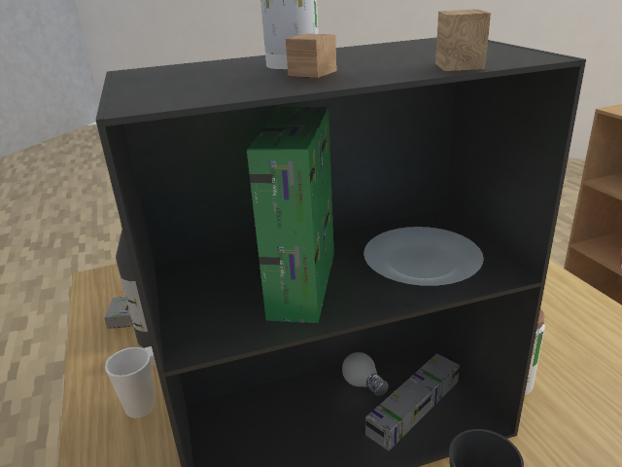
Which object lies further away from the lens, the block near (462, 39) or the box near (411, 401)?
the box
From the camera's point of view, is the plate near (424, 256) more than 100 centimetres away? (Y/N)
N
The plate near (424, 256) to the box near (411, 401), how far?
23 centimetres
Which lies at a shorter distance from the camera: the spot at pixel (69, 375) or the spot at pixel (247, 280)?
the spot at pixel (247, 280)
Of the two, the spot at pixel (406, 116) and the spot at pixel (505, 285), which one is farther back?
the spot at pixel (406, 116)
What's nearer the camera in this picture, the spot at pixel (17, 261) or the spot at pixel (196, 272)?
the spot at pixel (196, 272)
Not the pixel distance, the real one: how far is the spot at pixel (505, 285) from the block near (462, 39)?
30 centimetres
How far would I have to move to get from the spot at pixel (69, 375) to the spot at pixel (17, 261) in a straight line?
196 centimetres
